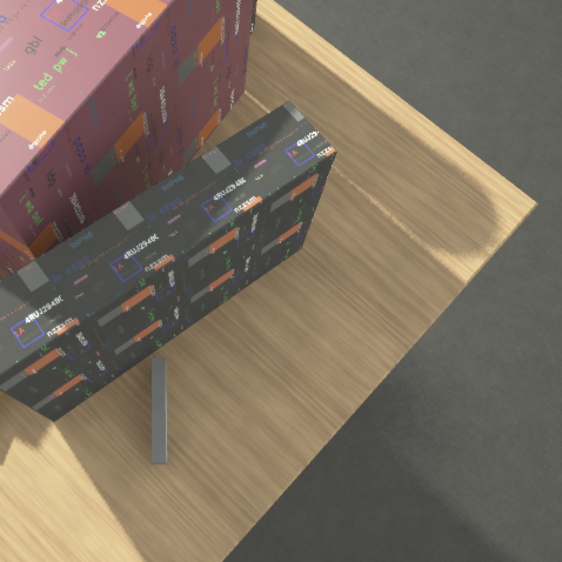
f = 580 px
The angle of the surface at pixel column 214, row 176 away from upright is 90 degrees.
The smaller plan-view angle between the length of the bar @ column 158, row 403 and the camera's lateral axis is 86 degrees.
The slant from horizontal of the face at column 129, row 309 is 90 degrees.
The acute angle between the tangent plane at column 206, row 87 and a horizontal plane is 90 degrees.
